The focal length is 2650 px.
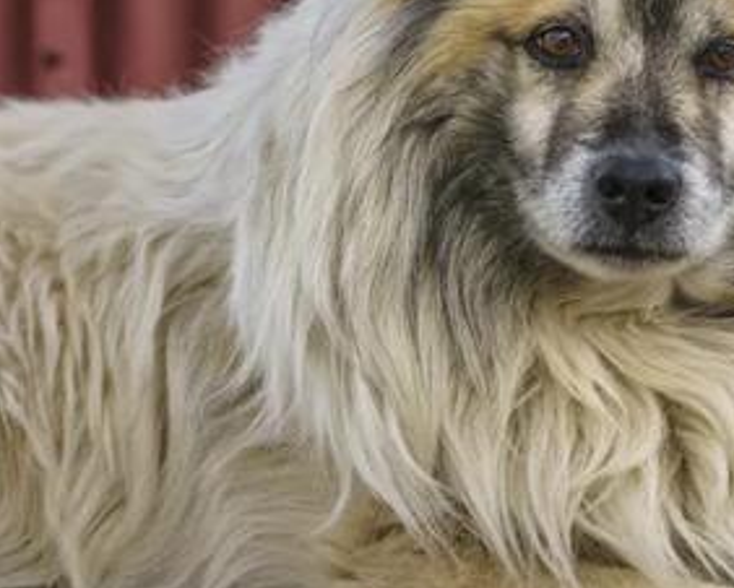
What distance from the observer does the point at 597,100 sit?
3.35 meters

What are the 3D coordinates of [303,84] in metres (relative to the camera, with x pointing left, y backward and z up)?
(0.09, -3.63, 0.29)

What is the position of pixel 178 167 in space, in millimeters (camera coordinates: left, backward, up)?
(286, -4046, 192)

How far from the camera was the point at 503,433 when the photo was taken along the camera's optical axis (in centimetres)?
349

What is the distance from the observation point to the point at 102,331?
3967 millimetres

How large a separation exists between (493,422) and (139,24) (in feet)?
9.98

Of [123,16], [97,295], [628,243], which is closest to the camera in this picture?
[628,243]

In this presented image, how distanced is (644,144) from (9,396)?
1.18 metres

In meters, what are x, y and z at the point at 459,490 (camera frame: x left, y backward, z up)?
(-0.12, -3.50, -0.26)

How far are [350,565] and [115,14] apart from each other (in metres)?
3.10

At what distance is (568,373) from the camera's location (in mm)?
3518

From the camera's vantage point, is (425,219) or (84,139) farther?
(84,139)

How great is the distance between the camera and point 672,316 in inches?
140

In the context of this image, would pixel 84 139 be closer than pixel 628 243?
No

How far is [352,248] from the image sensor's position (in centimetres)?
354

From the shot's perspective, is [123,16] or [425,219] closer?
[425,219]

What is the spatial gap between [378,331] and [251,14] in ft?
9.67

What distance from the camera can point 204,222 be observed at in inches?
154

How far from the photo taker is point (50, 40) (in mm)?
6321

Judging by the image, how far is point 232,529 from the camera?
3.69 m

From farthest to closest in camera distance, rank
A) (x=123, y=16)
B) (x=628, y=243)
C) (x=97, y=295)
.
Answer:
(x=123, y=16), (x=97, y=295), (x=628, y=243)

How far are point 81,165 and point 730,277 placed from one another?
116 cm

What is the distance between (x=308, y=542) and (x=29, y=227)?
83 centimetres
